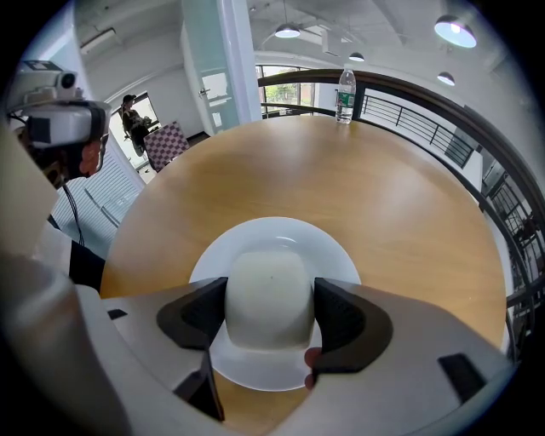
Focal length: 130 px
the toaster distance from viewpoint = not in this picture
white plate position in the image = (286, 235)
